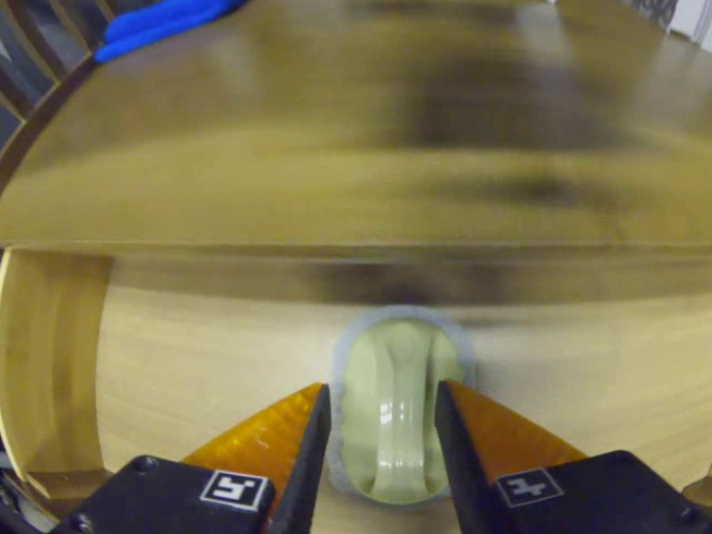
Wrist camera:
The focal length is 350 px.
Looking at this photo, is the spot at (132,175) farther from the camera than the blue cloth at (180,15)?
Nope

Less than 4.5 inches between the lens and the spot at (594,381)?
Nope

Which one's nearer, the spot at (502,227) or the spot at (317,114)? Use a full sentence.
Between the spot at (502,227) and the spot at (317,114), the one more in the foreground is the spot at (502,227).

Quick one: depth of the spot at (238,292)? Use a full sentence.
From where the picture was taken, the spot at (238,292) is about 8.5 inches away.

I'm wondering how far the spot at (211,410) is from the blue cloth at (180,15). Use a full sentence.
Measured point to point, the blue cloth at (180,15) and the spot at (211,410) are 12.8 inches apart.

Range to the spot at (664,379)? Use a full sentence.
The spot at (664,379) sits 5.8 inches from the camera.

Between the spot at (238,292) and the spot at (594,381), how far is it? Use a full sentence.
The 3D distance between the spot at (594,381) and the spot at (238,292) comes to 9.0 inches.

